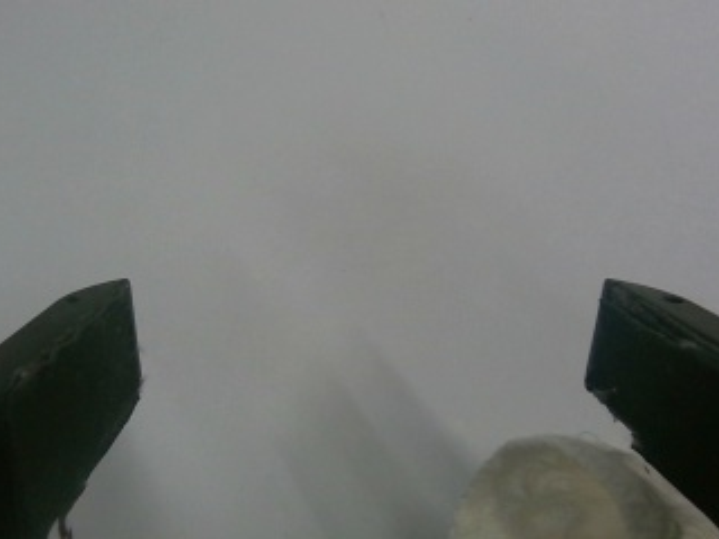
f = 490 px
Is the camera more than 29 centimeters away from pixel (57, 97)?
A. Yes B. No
B
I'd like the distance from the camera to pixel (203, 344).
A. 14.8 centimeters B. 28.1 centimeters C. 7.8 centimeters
A
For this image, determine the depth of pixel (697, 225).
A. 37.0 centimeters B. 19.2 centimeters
B
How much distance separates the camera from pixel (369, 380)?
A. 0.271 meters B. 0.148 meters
B
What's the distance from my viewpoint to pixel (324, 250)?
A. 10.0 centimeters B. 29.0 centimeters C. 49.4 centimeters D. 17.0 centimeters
D
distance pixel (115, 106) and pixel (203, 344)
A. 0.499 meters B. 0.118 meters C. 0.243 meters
B
